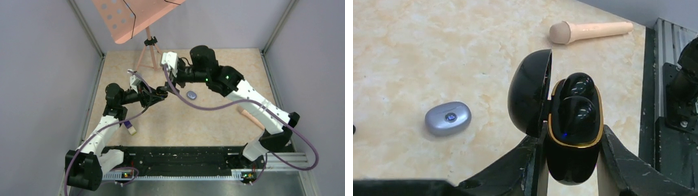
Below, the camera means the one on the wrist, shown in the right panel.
the black charging case seen at <571, 165> further from lens than the spot at <636, 12>
=> Nope.
farther from camera: the spot at <663, 187> than the spot at <497, 130>?
=> Nope.
How far from the black charging case seen at <571, 165> is the spot at <636, 12>, in inches? Use a full sentence.
=> The spot at <636, 12> and the black charging case seen at <571, 165> sit about 31.6 inches from each other.
In this picture, how far from the camera is the spot at <684, 16>, in inches? Use a full sentence.
=> Along the camera's viewing axis, the spot at <684, 16> is 29.7 inches out.
What distance is the spot at <488, 63> from the camera at, in inches? Use a full sentence.
=> The camera depth at the spot at <488, 63> is 21.8 inches.
Roughly how far is the spot at <663, 187> from the spot at <488, 63> in the actual scene, in inches? Use a full sentence.
=> The spot at <663, 187> and the spot at <488, 63> sit about 19.8 inches from each other.
Report the depth value at the spot at <692, 124>. Report lengths in inches. Use a full sentence.
=> In this image, the depth of the spot at <692, 124> is roughly 20.4 inches.
From this vantage point, how far off is the spot at <563, 188>, in inches? Use a full sentence.
=> The distance between the lens and the spot at <563, 188> is 16.2 inches.
